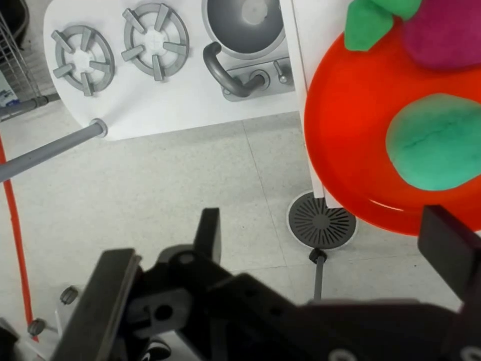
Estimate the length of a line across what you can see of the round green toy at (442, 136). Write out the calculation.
Actual size ≈ 6.1 cm
Edges: (423, 98), (465, 182)
Size in pixels = sqrt((465 - 423)^2 + (182 - 98)^2) = 94 px
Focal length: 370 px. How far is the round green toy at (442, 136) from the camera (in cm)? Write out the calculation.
Depth = focal length * actual size / size in pixels = 370 * 6.1 / 94 = 24.0 cm
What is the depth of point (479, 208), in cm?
28.1
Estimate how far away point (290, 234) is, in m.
1.325
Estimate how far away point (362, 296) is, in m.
1.284
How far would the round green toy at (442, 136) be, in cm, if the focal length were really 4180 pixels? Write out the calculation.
Depth = focal length * actual size / size in pixels = 4180 * 6.1 / 94 = 271.3 cm
